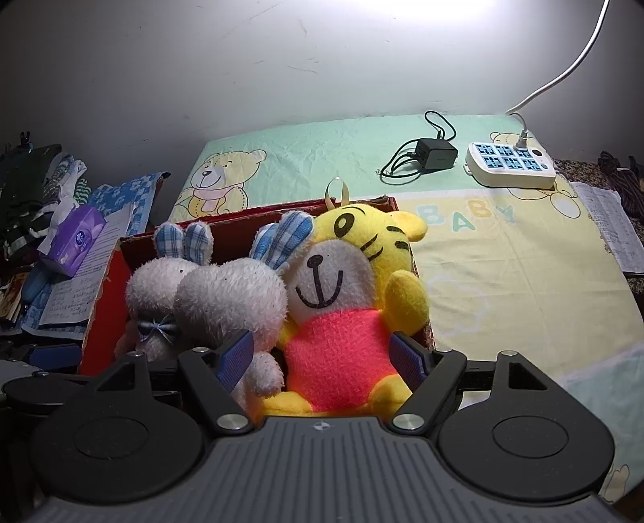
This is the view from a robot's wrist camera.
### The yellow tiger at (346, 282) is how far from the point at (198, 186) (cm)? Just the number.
43.9

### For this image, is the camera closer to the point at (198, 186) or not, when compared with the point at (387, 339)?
No.

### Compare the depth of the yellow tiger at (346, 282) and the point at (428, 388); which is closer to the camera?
point at (428, 388)

